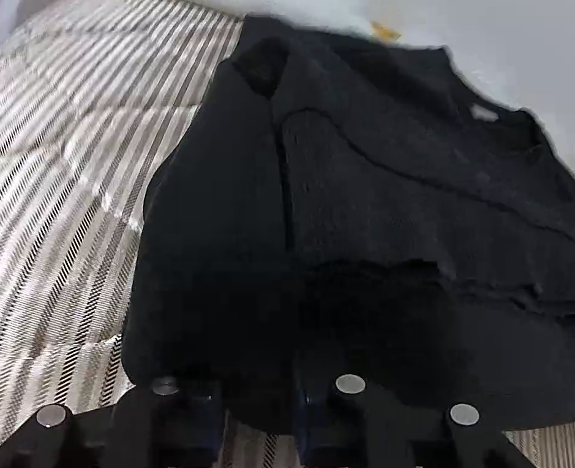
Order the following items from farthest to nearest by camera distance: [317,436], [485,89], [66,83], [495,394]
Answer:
[485,89], [66,83], [495,394], [317,436]

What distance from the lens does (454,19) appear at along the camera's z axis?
355 millimetres

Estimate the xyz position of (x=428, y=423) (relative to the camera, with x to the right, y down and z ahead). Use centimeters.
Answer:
(3.2, 4.3, 7.3)

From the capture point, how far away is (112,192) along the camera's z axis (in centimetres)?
16.3

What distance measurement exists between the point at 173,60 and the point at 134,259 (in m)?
0.17

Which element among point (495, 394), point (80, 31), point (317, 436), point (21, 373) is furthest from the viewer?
point (80, 31)

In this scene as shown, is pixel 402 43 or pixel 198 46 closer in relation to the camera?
pixel 198 46

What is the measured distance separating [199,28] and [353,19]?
0.16m

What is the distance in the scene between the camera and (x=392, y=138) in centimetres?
24.4

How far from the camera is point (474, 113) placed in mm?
364

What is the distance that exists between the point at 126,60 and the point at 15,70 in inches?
3.20

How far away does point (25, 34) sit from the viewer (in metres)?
0.21

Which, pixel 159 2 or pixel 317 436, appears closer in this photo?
pixel 317 436

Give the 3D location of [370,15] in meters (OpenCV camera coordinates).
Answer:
(0.096, -0.235, 0.354)

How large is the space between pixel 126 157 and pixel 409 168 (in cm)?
17.1

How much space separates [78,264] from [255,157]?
9.7 centimetres

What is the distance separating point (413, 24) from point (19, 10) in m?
0.42

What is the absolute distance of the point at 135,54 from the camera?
23.5cm

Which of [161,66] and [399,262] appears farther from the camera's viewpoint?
[161,66]

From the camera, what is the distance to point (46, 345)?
0.11m

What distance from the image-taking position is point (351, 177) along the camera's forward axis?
0.20m

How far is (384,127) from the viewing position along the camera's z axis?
24.8 cm

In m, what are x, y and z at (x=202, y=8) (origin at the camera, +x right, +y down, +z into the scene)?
(-0.081, -0.221, 0.316)
